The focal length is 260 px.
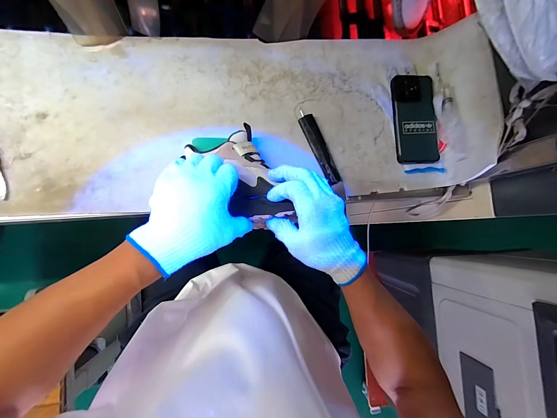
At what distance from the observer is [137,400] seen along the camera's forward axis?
0.329 metres

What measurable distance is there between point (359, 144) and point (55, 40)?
541 mm

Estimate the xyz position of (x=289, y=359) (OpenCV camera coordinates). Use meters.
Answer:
(0.010, 0.137, 0.236)

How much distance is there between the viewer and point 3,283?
1.082 metres

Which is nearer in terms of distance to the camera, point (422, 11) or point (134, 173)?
point (134, 173)

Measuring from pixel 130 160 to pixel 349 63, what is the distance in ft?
1.405

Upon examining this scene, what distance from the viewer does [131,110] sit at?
436mm

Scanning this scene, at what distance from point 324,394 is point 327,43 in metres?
0.555

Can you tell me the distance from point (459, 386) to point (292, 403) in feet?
2.295

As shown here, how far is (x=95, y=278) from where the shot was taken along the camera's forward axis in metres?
0.277

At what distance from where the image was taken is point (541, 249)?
100.8 cm

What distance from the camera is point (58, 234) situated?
45.24 inches

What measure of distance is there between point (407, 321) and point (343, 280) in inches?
4.47

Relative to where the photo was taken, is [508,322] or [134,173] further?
[508,322]

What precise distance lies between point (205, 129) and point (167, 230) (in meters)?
0.217

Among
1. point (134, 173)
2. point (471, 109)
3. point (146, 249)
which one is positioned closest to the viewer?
point (146, 249)

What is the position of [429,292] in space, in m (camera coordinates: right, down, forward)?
(0.435, 0.239, 0.747)

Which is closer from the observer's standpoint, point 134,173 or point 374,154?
point 134,173

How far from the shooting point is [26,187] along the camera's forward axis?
399mm

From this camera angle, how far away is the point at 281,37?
0.470m

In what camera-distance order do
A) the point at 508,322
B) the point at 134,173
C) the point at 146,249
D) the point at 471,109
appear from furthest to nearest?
the point at 508,322, the point at 471,109, the point at 134,173, the point at 146,249

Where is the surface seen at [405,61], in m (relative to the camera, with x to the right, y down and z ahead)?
(0.246, -0.285, 0.503)

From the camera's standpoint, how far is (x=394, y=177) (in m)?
0.482
